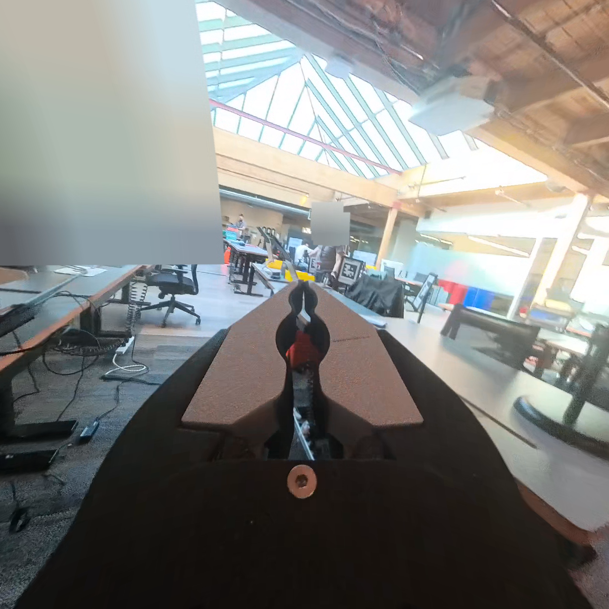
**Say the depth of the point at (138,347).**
227 centimeters

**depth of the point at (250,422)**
7 centimeters

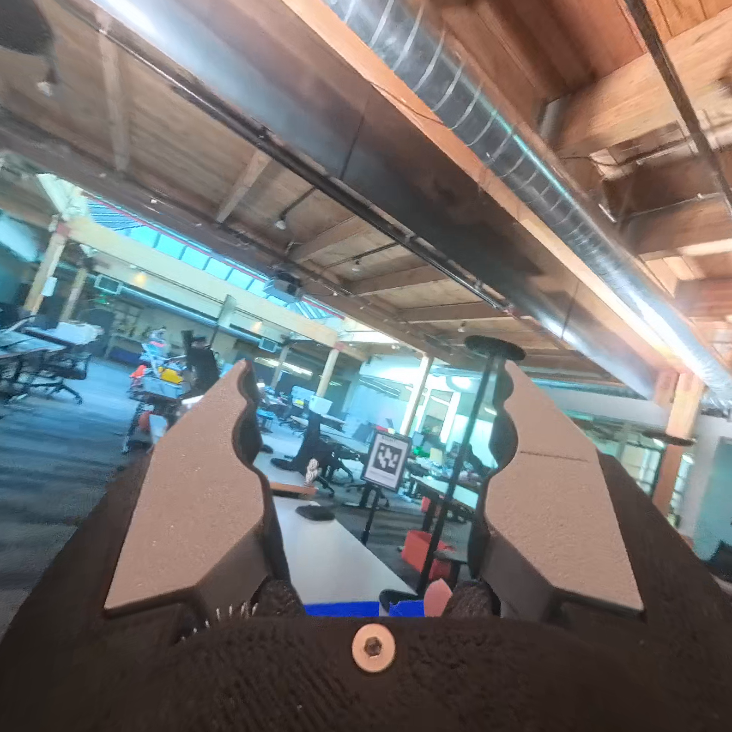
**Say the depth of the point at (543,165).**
194 centimeters

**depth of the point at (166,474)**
8 centimeters

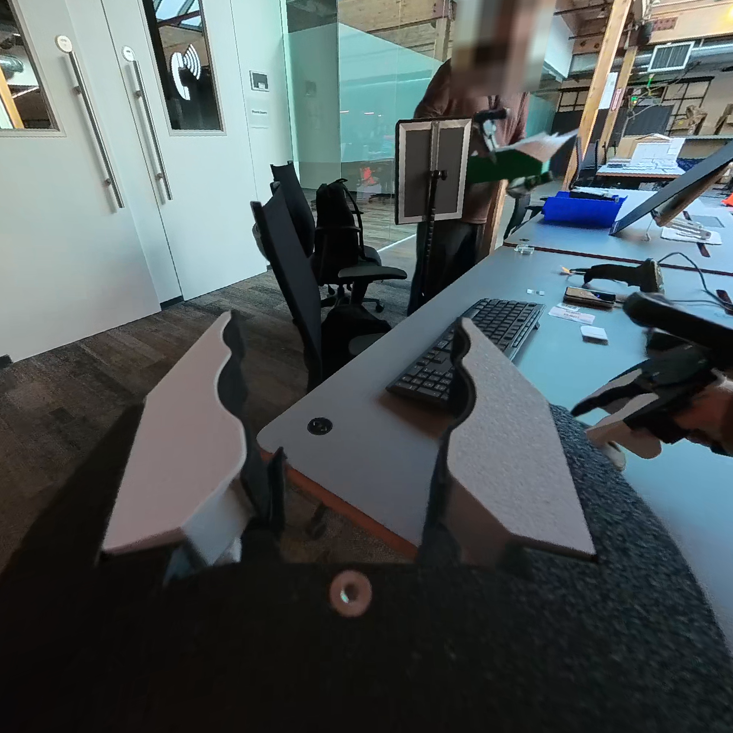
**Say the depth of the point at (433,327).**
75 centimeters

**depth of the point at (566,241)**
133 centimeters

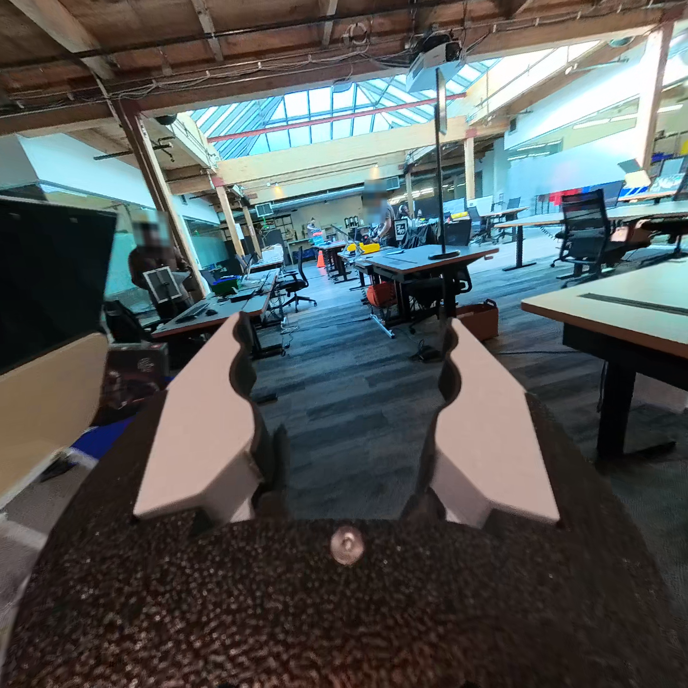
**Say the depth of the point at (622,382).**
113 centimeters

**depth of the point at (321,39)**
351 centimeters

